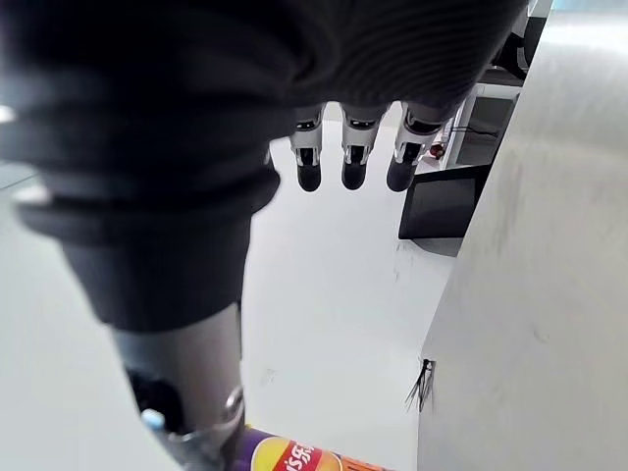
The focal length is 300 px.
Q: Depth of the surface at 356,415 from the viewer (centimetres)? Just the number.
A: 69.9
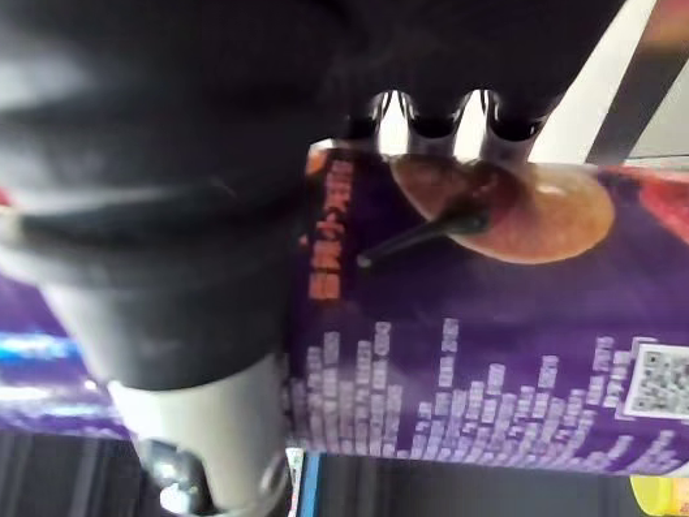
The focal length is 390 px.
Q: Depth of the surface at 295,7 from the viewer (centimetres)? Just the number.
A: 4.5
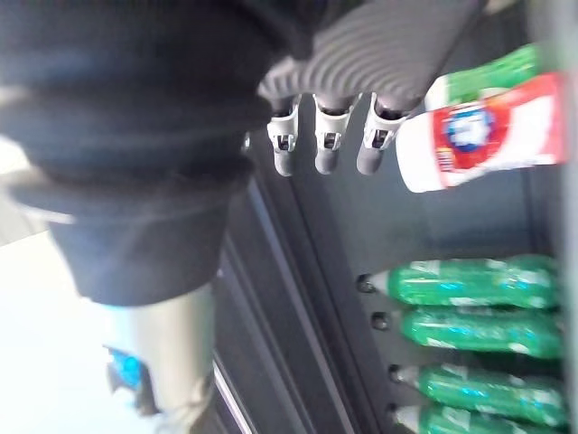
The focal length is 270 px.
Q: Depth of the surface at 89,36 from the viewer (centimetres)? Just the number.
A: 3.7
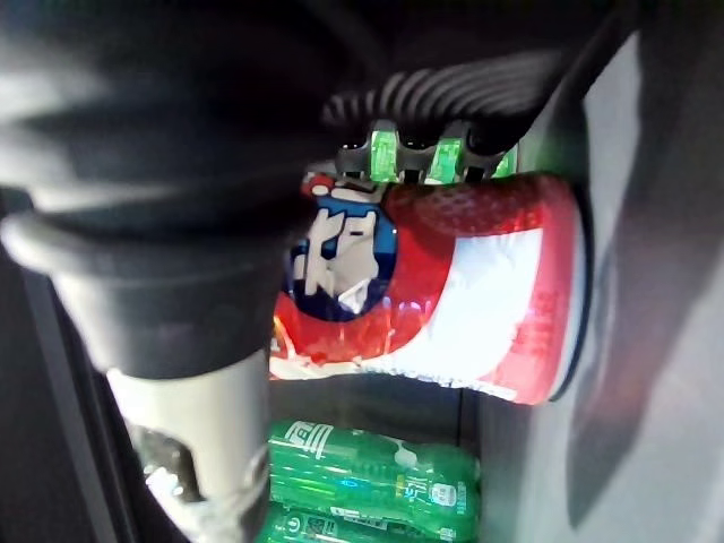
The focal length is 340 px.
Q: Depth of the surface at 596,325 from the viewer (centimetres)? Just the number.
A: 6.3
